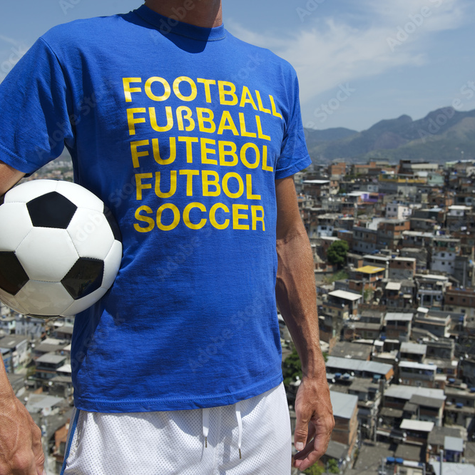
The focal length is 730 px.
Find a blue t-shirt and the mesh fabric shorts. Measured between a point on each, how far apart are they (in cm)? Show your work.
Blue t-shirt: pixel (165, 197), depth: about 113.8 cm
Mesh fabric shorts: pixel (185, 440), depth: about 115.4 cm
Gap in the image plane: about 38.4 cm
Depth gap = 115.4 - 113.8 = 1.6 cm
Distance = sqrt(gap in the image plane^2 + depth gap^2) = sqrt(38.4^2 + 1.6^2) = 38.4 cm
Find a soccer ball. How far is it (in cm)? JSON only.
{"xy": [50, 248], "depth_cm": 115.6}
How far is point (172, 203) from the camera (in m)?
1.140
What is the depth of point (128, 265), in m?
1.158
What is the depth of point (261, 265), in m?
1.253
